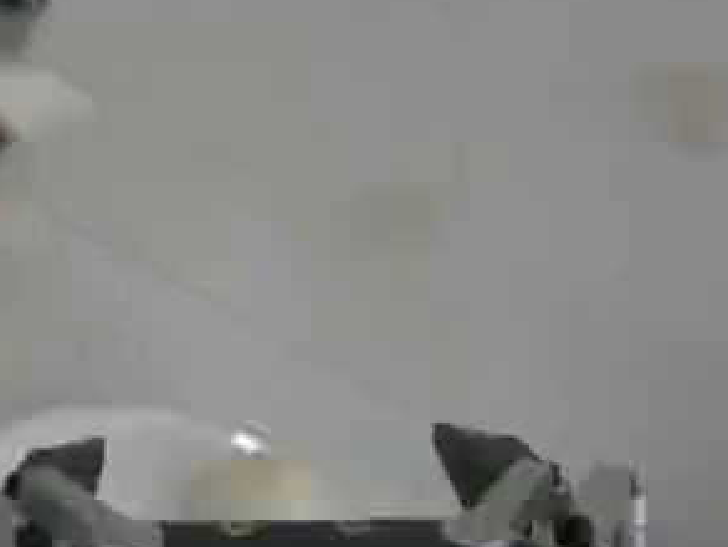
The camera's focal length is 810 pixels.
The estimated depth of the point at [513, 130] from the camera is 664 mm.
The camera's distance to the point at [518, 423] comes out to 748 mm.
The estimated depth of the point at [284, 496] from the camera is 496 mm.
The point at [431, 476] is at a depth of 626 mm.
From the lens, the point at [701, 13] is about 631 mm away.
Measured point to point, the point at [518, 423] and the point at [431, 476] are 150 mm apart.
